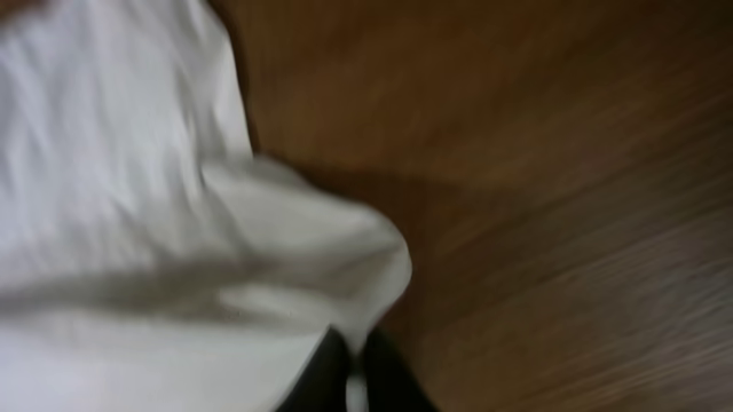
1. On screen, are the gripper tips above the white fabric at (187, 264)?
No.
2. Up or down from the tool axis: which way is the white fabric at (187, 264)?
Down.
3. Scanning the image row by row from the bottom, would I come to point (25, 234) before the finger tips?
No.
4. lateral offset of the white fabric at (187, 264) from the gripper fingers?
Left: 7.8 centimeters.
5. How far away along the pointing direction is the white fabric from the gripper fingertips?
6.5 centimeters.
